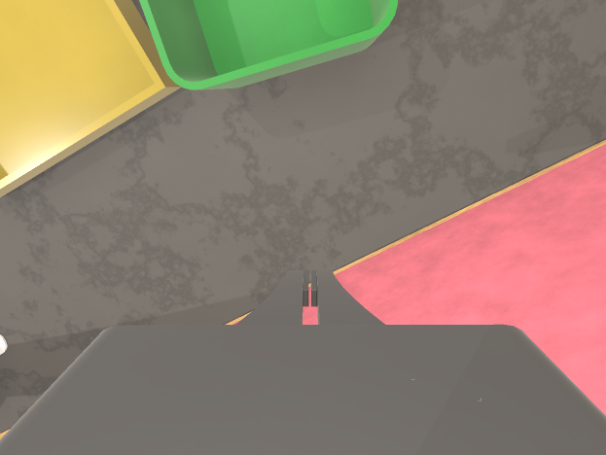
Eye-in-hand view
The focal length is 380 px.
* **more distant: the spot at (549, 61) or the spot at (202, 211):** the spot at (202, 211)
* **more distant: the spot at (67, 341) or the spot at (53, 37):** the spot at (67, 341)
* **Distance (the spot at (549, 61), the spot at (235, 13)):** 188 mm
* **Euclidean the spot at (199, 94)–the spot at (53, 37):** 96 mm
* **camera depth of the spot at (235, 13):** 228 mm
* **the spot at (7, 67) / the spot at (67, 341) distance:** 218 mm
